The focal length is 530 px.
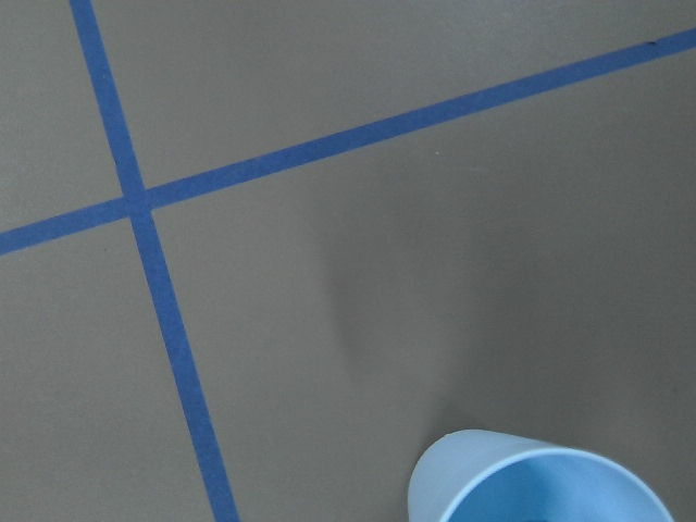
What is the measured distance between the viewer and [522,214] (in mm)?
252

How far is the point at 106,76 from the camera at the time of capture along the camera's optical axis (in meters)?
0.249

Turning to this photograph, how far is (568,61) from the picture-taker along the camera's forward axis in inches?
10.44

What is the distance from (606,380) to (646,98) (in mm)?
141

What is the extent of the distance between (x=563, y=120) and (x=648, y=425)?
5.87 inches

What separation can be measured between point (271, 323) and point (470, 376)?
9.2 cm

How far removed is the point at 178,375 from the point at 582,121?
223mm

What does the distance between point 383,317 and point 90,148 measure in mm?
156

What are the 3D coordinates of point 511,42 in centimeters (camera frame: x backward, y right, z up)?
(-26.5, 5.9, 10.9)

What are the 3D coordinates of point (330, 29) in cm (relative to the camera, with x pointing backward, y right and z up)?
(-26.0, -3.1, 11.3)

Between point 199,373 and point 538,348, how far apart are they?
0.152 metres

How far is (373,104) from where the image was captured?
255 millimetres

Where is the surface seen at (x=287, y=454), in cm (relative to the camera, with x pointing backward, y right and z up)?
(-22.9, -4.6, -8.4)

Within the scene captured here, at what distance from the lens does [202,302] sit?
23.6 cm

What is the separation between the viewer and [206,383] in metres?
0.231

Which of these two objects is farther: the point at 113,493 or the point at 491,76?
the point at 491,76

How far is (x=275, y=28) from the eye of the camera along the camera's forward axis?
10.17 inches

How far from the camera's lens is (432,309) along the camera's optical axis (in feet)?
0.795

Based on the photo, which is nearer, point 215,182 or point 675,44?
point 215,182

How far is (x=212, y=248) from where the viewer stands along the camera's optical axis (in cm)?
24.0

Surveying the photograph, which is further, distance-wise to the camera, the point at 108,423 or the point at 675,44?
the point at 675,44
